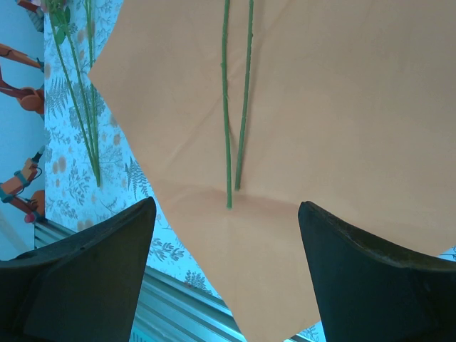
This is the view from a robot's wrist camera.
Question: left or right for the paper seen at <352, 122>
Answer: Right, as far as I can tell.

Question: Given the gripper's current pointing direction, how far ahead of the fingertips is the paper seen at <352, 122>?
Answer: 12.8 cm.

